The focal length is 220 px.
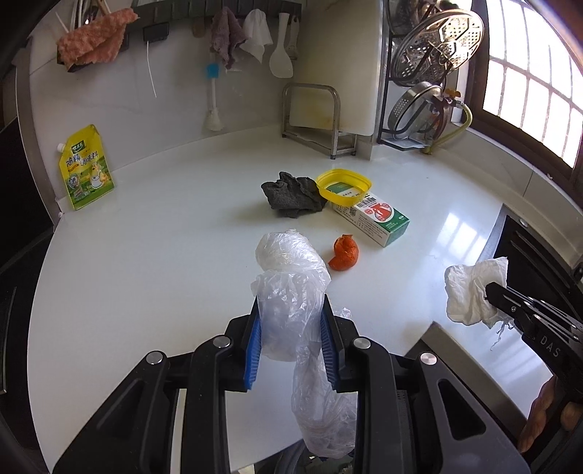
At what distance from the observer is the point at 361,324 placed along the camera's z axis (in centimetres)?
19.1

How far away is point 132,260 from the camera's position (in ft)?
0.785

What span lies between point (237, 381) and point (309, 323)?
48 mm

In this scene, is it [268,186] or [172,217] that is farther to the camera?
[172,217]

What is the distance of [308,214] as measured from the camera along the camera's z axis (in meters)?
0.315

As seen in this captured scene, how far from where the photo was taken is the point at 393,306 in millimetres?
204

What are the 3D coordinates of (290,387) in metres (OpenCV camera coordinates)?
(-0.001, 0.111, 0.149)

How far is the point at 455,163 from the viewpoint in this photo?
0.537m

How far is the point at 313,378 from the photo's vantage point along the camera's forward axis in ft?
0.315

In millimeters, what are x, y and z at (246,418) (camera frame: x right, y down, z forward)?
(-34, 130, 127)

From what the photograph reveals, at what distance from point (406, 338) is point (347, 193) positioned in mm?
209

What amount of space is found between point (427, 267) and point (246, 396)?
245mm

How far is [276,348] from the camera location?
102 millimetres

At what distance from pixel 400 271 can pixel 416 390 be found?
200 mm

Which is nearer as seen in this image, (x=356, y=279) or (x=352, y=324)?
(x=352, y=324)

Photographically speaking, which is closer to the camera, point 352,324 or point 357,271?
point 352,324

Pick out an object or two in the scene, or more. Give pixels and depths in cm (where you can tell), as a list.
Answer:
- crumpled clear plastic bag [292, 292]
- white counter [146, 274]: 22.5 cm

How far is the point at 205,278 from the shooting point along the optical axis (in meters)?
0.227
